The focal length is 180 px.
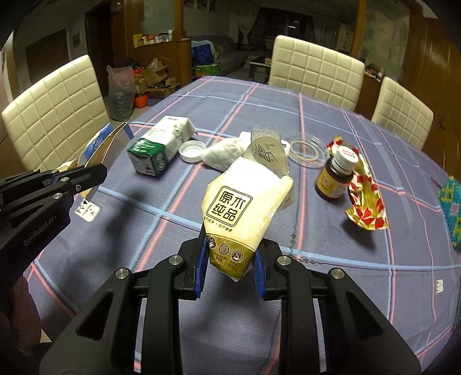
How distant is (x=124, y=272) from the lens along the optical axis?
6.3 centimetres

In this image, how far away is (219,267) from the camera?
92 millimetres

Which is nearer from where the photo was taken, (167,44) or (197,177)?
(197,177)

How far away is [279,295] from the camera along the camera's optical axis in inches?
2.50

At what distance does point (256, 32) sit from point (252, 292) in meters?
6.520

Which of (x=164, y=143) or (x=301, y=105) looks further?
(x=301, y=105)

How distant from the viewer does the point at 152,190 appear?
21.6 centimetres

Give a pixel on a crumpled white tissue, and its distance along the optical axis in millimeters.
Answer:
(223, 154), 226 millimeters

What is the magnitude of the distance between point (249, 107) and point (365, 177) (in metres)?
0.297

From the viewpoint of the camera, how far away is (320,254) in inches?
6.67

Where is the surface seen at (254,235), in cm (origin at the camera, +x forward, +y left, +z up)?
(9.3, -1.3, -2.7)

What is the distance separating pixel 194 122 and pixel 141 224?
0.738 ft

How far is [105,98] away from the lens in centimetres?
243.1

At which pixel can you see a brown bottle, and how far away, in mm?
(336, 176), 193 mm

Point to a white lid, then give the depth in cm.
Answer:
[191,150], 26.2 cm

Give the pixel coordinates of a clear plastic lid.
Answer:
[307, 149]

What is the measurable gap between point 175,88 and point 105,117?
6.121 ft

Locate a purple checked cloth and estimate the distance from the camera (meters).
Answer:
[331,248], 0.174 meters

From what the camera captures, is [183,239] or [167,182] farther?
[167,182]

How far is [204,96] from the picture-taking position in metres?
0.429

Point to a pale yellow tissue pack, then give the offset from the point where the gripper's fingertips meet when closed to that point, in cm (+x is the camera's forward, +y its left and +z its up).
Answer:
(245, 202), offset (-2.4, -0.8, 2.6)

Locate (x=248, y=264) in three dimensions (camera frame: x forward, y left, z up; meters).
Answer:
(0.091, -0.010, -0.043)

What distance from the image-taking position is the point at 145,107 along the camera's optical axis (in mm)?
2080
